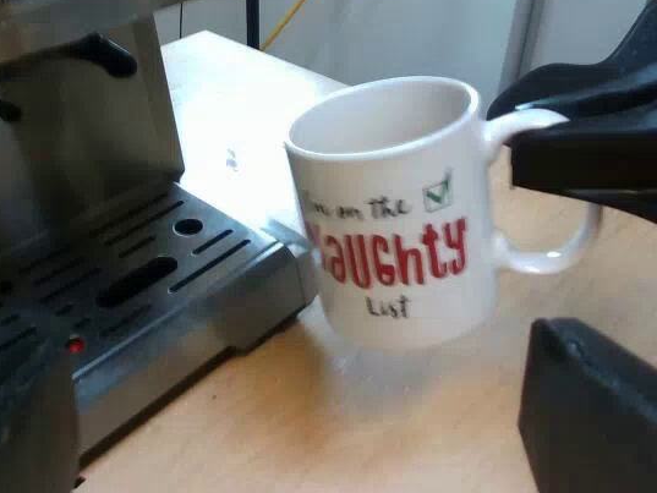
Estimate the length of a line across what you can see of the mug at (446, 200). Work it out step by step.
Real size ~ 11.0 cm
Edges: (416, 76), (477, 325)
Apparent size = sqrt((477 - 416)**2 + (325 - 76)**2) = 256 px
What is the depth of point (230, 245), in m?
0.460
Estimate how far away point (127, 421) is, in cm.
41.8
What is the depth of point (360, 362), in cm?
46.0
